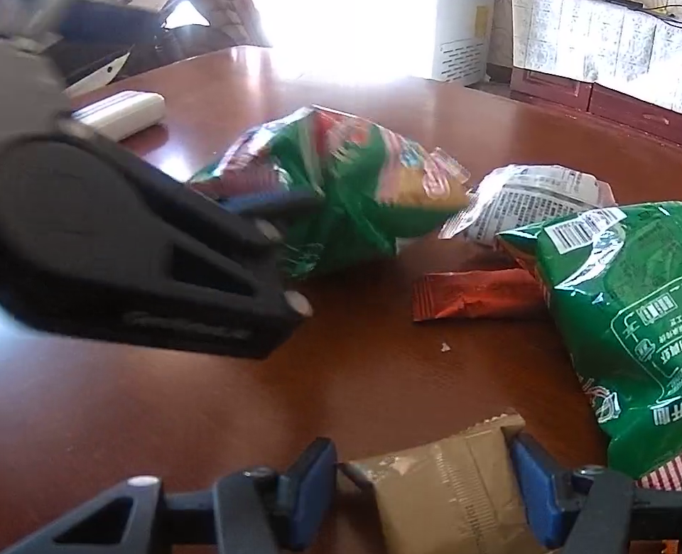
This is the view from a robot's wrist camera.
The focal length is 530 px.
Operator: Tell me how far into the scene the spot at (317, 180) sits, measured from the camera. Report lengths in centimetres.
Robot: 21.1 centimetres
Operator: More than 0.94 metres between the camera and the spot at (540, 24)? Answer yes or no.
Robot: yes
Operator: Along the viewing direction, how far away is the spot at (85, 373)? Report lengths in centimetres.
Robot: 22.9 centimetres
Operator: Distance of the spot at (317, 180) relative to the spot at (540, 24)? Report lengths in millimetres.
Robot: 1959 millimetres
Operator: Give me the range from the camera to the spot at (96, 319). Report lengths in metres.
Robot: 0.107 metres
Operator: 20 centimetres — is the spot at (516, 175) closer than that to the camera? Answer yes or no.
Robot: no
